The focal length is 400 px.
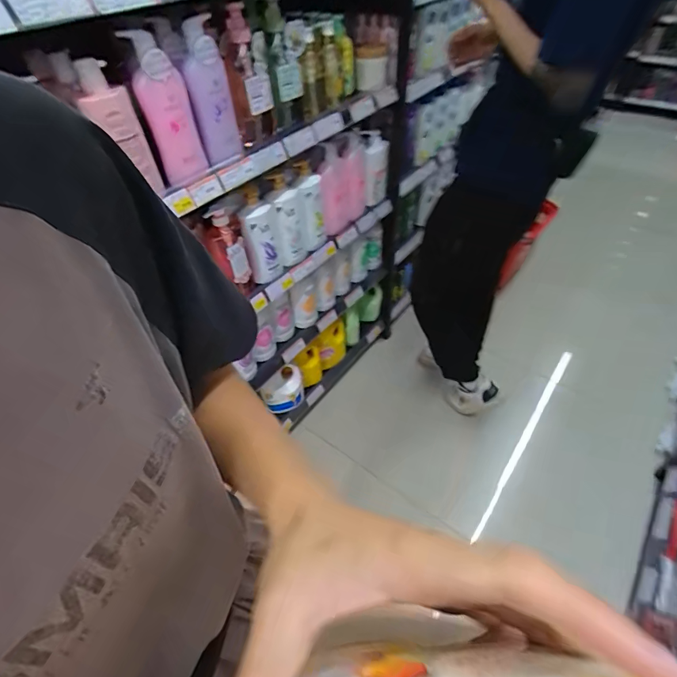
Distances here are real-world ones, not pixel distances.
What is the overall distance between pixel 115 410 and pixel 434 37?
1.399 metres

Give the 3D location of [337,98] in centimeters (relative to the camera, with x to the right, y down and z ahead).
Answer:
(-0.4, -62.9, 103.7)

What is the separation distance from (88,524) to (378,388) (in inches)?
71.20

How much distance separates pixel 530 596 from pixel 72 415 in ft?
0.607

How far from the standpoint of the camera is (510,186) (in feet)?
3.897

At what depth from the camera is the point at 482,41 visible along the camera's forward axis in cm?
86.9

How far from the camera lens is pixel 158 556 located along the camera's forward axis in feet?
0.732

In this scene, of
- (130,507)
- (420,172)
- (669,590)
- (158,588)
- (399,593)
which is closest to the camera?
(399,593)

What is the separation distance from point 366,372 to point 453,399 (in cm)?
43.0

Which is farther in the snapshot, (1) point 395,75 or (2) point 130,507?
(1) point 395,75

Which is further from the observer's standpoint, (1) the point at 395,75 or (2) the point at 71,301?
(1) the point at 395,75

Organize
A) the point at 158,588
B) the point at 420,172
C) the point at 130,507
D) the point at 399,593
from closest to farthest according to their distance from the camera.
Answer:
the point at 399,593
the point at 130,507
the point at 158,588
the point at 420,172

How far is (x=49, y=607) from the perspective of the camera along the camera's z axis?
0.540ft

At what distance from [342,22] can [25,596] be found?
1174 millimetres

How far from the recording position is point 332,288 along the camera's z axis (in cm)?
141.1

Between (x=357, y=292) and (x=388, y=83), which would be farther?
(x=357, y=292)

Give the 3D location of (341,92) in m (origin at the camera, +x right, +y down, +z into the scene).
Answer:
(0.007, -0.657, 1.058)

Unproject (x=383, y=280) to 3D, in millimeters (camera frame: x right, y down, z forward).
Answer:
(213, -276, 1892)

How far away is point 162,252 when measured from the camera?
23.4cm

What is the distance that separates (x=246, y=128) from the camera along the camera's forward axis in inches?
33.73

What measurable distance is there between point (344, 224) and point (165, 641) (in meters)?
1.175

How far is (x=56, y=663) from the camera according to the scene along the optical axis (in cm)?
17.3

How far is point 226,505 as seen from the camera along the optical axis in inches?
10.92
